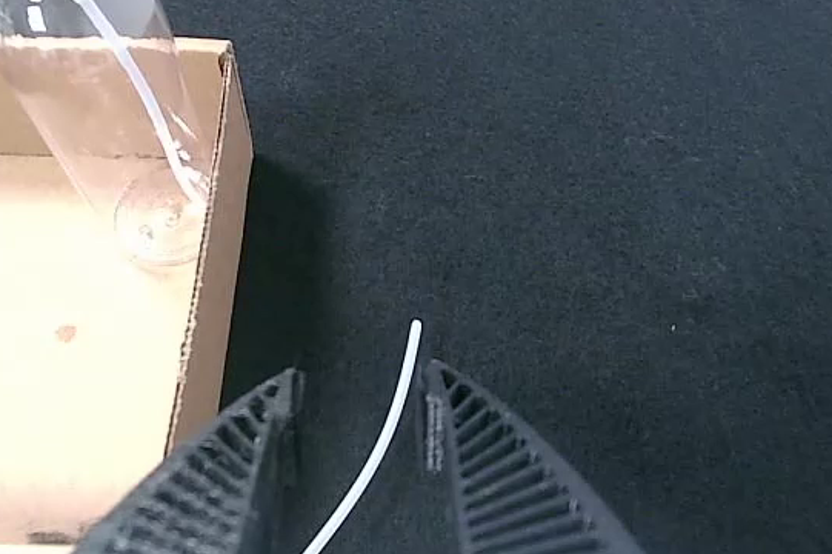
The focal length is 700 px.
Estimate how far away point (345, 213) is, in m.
0.24
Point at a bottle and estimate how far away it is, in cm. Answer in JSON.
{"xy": [82, 45], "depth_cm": 15.5}
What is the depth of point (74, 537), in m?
0.20
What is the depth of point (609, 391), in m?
0.21
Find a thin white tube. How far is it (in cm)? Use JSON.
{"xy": [339, 517], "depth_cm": 19.4}
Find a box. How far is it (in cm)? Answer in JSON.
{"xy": [54, 365], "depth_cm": 21.8}
